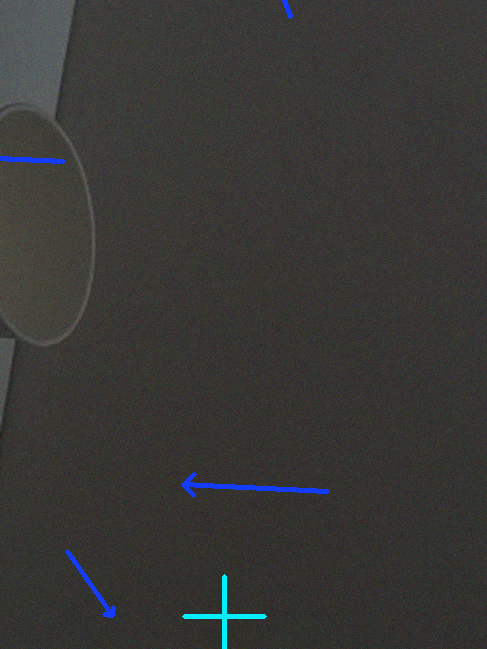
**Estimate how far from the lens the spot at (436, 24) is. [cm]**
46.4cm

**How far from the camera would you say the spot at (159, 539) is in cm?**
39.4cm

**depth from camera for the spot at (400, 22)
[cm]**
47.1cm

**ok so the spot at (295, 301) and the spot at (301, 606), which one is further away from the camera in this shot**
the spot at (295, 301)

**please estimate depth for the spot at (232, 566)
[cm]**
37.8cm

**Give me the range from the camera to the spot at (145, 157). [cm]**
48.8cm

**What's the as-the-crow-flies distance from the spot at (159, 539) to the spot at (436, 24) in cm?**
32.5cm

